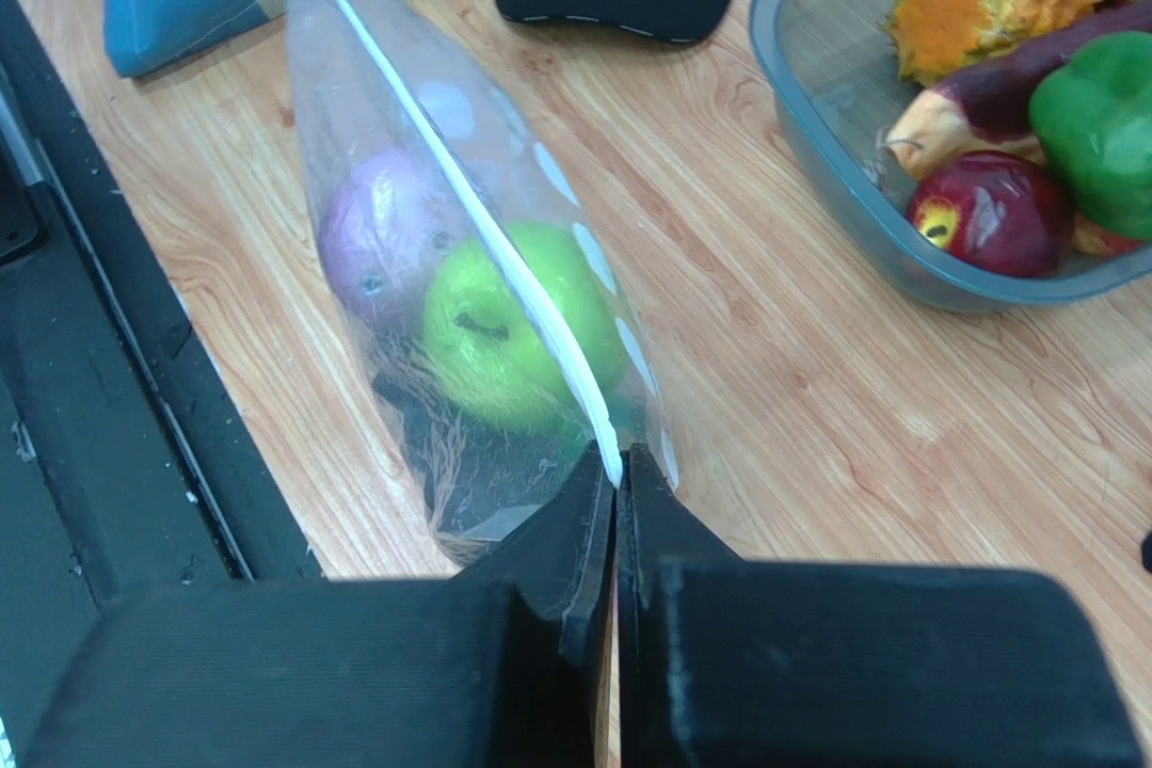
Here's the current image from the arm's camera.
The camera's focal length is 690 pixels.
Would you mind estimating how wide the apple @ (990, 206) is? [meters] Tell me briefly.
The real width of the apple @ (990, 206) is roughly 0.074 m.
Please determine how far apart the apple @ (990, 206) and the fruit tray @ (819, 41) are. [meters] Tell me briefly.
A straight line from the apple @ (990, 206) to the fruit tray @ (819, 41) would be 0.208 m long.
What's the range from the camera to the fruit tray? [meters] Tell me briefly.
The camera sees the fruit tray at a depth of 0.459 m.
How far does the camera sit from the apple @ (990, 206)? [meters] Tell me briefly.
The apple @ (990, 206) has a depth from the camera of 0.317 m.
